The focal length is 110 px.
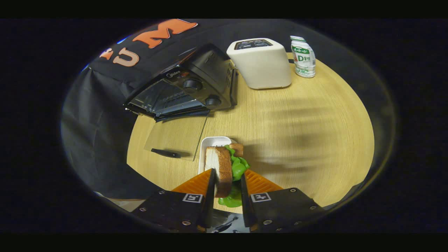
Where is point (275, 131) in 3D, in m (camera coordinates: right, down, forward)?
(0.108, 0.003, 0.239)

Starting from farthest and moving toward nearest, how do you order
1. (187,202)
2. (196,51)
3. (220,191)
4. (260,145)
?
(260,145) > (196,51) > (220,191) > (187,202)

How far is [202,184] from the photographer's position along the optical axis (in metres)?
0.10

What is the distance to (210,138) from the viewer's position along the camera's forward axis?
0.804 feet

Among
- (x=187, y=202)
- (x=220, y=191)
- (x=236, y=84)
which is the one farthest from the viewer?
(x=236, y=84)

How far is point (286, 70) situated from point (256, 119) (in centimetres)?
16.1

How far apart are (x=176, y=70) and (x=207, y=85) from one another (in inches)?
2.74

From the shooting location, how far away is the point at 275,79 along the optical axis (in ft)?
0.80

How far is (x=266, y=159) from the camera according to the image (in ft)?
0.74

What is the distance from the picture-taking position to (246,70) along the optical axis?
232 millimetres

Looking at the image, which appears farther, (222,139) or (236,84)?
(236,84)

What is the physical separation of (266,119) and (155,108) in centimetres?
38.9

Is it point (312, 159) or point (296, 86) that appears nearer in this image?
point (312, 159)

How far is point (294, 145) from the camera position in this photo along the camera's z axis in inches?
8.29

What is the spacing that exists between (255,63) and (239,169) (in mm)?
240

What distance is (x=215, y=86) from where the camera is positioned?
0.21m

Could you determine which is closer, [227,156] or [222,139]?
[227,156]

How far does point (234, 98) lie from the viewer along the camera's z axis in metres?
0.29

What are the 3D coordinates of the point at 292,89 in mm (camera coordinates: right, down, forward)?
(179, -131, 256)

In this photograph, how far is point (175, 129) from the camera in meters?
0.38

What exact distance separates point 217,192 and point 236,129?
18.8cm

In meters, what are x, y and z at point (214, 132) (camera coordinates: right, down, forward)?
(-0.034, 0.006, 0.304)

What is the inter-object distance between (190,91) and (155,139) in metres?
0.35
